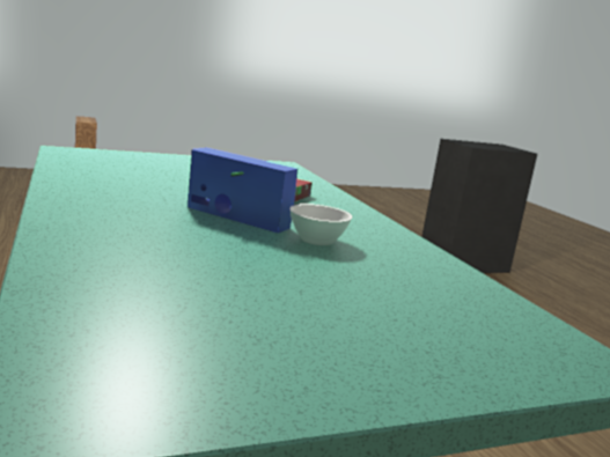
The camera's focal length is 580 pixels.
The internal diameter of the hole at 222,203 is 28 mm.
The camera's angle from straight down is 74°.
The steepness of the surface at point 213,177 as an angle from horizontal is 90°.
